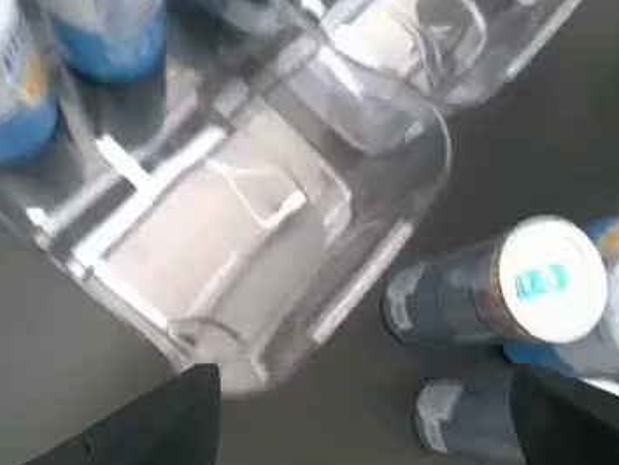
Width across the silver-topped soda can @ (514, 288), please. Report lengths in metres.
About 0.048 m, judging by the image.
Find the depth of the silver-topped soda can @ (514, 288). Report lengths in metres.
0.235 m or so.
